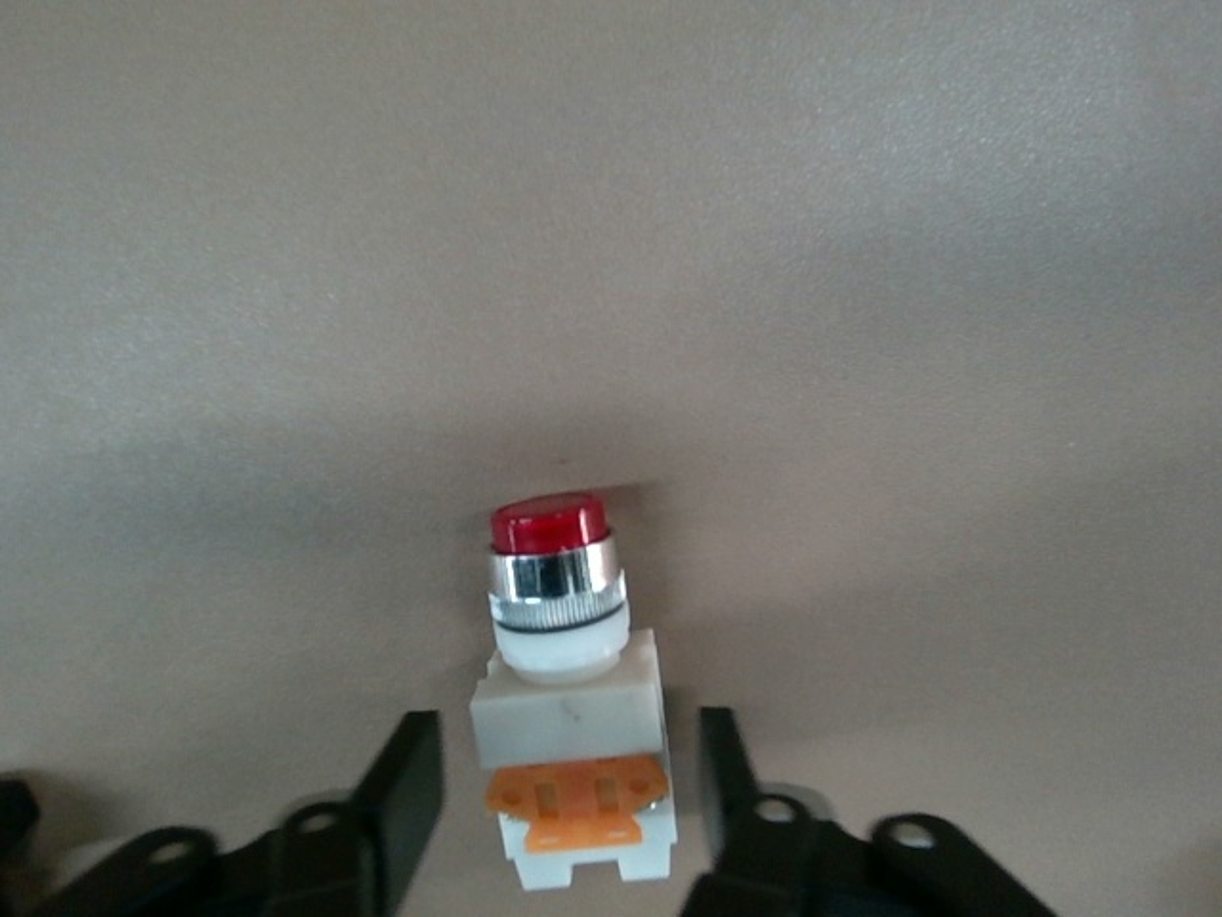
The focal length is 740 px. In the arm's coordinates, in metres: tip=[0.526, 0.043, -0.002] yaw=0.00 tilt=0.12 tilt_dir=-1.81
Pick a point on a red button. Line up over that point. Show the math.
Red button: at (558, 650)
Spot straight below the gripper: (570, 746)
Error right in the picture ≈ 0.000 m
Error up in the picture ≈ 0.029 m
Picture right, in the arm's axes = (cos(yaw), sin(yaw)) = (cos(0.00), sin(0.00)) = (1.000, 0.000)
Picture up, in the arm's axes = (-sin(yaw), cos(yaw)) = (0.000, 1.000)
Move = error right * picture right + error up * picture up = 0.000 * (1.000, 0.000) + 0.029 * (0.000, 1.000) = (0.000, 0.029) m
New position = tip + move = (0.526, 0.043) + (0.000, 0.029) = (0.526, 0.072) m
Length of the move = sqrt(0.000^2 + 0.029^2) = 0.029 m
Lined up to begin with (within 0.02 m)? 0.029 >= 0.02, so no
